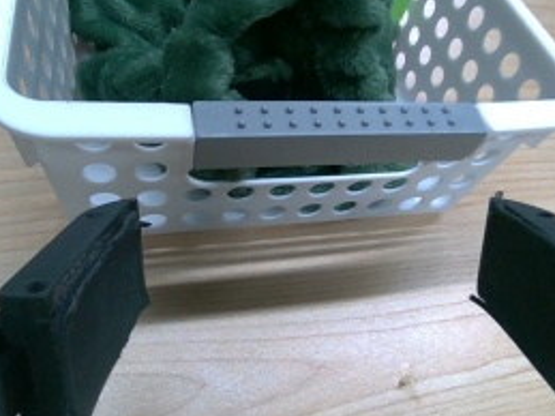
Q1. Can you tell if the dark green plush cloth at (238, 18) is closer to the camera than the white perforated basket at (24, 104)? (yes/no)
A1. No

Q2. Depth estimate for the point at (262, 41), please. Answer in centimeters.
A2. 16.2 cm

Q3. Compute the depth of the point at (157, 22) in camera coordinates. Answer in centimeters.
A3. 20.2 cm

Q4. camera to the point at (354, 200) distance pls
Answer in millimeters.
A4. 173 mm

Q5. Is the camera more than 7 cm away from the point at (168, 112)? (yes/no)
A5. Yes

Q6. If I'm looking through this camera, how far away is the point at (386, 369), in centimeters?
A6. 16.2 cm

